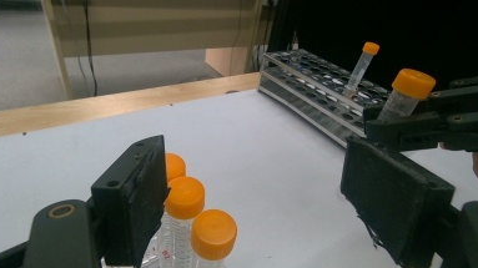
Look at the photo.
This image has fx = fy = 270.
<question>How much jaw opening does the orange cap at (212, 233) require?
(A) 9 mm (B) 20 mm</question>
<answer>(B)</answer>
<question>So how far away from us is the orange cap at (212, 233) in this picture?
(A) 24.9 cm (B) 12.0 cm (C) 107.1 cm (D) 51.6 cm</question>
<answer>(B)</answer>
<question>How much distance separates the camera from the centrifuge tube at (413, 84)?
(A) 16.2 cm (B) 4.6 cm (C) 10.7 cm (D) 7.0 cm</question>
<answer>(A)</answer>
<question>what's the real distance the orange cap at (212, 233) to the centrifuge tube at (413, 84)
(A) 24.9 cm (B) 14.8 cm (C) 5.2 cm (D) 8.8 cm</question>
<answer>(B)</answer>
